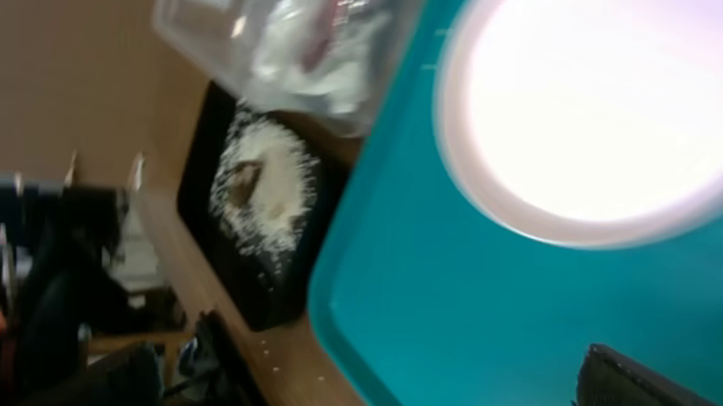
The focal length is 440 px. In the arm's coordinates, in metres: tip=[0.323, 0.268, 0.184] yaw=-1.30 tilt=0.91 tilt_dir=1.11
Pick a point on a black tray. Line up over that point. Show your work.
Black tray: at (245, 285)
Where the gripper would land: (618, 305)
Gap right in the picture ≈ -0.371 m
Gap up in the picture ≈ -0.005 m (measured parallel to the ground, though from here the point appears above the landing spot)
Picture right, in the arm's axes = (cos(yaw), sin(yaw)) = (cos(-1.30), sin(-1.30)) = (0.267, -0.964)
Picture up, in the arm's axes = (-sin(yaw), cos(yaw)) = (0.964, 0.267)
Move = gap right · picture right + gap up · picture up = -0.371 · (0.267, -0.964) + (-0.005) · (0.964, 0.267) = (-0.104, 0.356) m
Goal = tip + move = (0.323, 0.268) + (-0.104, 0.356) = (0.219, 0.624) m
Distance to move = √((-0.104)² + 0.356²) = 0.371 m
Lined up before the move (within 0.02 m)? 0.371 ≥ 0.02, so no
